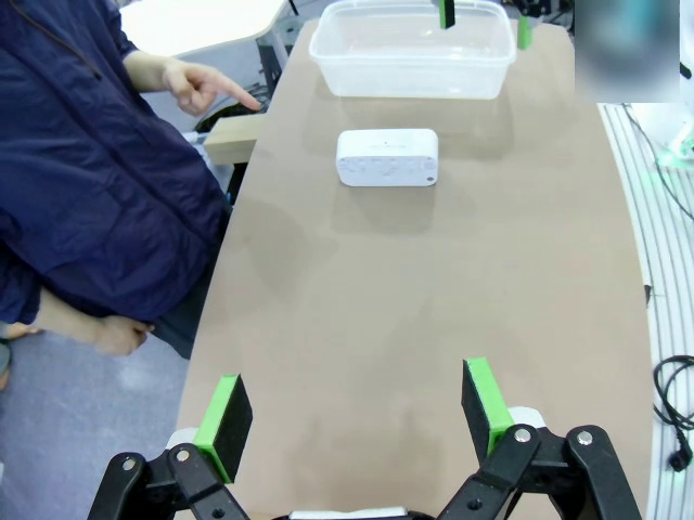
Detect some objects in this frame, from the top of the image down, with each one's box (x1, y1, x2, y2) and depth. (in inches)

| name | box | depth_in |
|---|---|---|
| clear plastic bin | [309, 0, 516, 99] | 27.7 |
| white table | [120, 0, 288, 67] | 37.7 |
| white table | [601, 104, 694, 520] | 22.7 |
| white rectangular speaker | [336, 129, 438, 186] | 19.2 |

